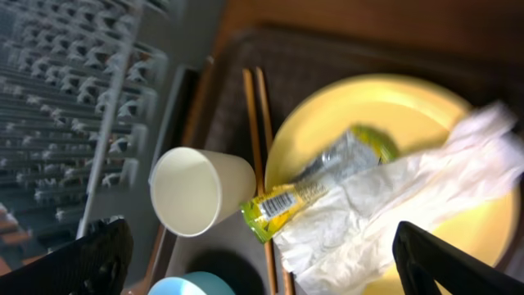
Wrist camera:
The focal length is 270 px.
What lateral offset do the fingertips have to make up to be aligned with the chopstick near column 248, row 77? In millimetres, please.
Left 14 mm
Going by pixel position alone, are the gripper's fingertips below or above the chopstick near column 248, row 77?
Below
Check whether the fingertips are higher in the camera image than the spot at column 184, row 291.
Yes
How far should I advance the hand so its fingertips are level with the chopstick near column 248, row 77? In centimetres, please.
22.2 cm
